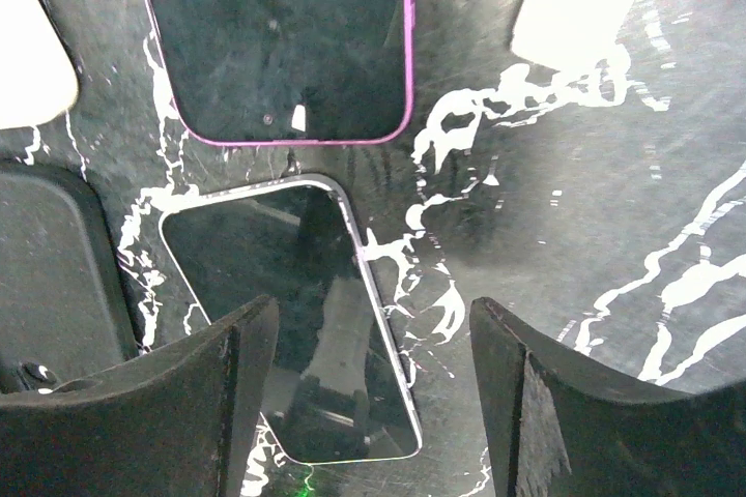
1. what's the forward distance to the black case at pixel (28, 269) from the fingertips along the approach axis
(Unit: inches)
~1.4in
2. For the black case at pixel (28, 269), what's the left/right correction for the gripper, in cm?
Left 14.6cm
